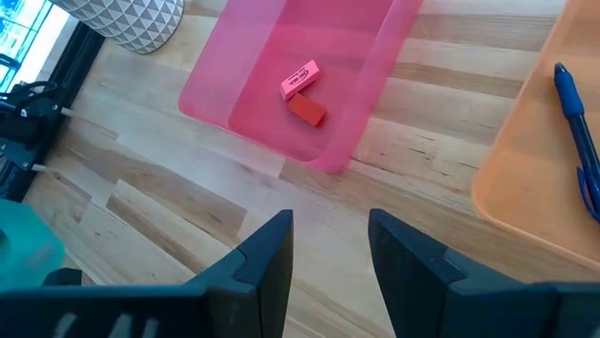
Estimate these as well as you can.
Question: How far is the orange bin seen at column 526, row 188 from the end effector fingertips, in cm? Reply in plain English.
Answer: The orange bin seen at column 526, row 188 lies roughly 19.9 cm from the fingertips.

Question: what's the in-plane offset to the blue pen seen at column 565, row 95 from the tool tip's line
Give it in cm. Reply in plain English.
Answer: The gripper is lined up with the blue pen seen at column 565, row 95 once it moves 18.5 cm right and 2.8 cm up.

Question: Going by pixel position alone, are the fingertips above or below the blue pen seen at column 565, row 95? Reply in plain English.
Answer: The fingertips appear below the blue pen seen at column 565, row 95 in the picture.

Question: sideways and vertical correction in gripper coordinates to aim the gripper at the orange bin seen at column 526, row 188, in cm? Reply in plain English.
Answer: The sideways and vertical offset from the gripper's axis to the orange bin seen at column 526, row 188 is 15.7 cm right and 3.8 cm down.

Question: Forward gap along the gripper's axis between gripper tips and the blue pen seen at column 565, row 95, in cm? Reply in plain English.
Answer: The approach depth from the fingertips to the blue pen seen at column 565, row 95 is about 13.7 cm.

